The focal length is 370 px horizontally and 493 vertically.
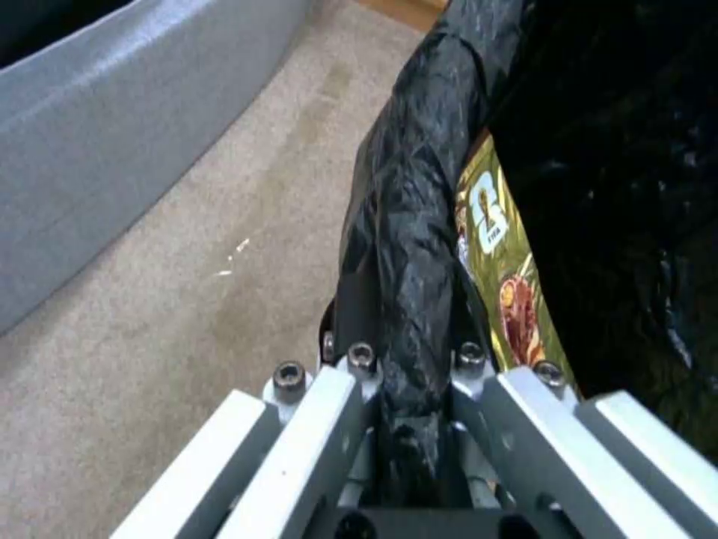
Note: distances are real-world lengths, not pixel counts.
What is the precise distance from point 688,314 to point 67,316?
0.57m

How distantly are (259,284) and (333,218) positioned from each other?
13.7 cm

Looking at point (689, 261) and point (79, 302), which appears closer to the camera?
point (689, 261)

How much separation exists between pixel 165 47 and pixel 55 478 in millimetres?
361

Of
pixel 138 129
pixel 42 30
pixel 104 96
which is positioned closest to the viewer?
pixel 42 30

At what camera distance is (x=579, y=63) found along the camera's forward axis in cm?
18.9

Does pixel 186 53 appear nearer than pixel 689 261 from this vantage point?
No

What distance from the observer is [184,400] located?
0.41 metres

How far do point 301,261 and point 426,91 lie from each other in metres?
0.40

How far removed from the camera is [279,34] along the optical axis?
25.04 inches

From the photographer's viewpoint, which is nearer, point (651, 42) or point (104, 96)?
point (651, 42)

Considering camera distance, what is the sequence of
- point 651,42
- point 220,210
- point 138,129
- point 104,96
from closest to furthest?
point 651,42
point 104,96
point 138,129
point 220,210

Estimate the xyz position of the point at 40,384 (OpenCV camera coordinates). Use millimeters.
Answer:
(-343, 91, 389)

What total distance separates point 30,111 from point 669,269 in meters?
0.50

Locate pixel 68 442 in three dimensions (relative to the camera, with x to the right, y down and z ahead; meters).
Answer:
(-0.298, 0.132, 0.371)

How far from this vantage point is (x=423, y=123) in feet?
0.40

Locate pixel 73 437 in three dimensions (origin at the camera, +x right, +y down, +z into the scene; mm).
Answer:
(-294, 129, 373)

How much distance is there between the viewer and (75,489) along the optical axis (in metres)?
0.35

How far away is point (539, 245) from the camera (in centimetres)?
24.4

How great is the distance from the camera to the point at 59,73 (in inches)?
13.65

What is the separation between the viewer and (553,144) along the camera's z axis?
0.22 metres

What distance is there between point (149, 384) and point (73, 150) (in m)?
0.20

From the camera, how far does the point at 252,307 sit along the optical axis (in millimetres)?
471
